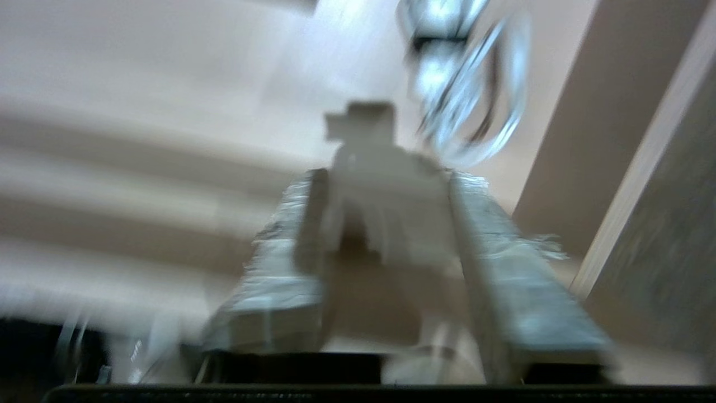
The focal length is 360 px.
Q: Looking at this photo, what's the depth of point 139,99 in centimeters? Roughly is fine.
A: ~28 centimetres
Q: Camera-to-point 230,95 range in centimeters? Roughly is fine.
A: ~28 centimetres
Q: How far into the scene is point 155,144, counting from the camera in centimeters? Roughly is fine.
A: ~30 centimetres
Q: Compute the depth of point 191,124 in camera coordinates. Use centimeters. Roughly is fine.
A: ~29 centimetres
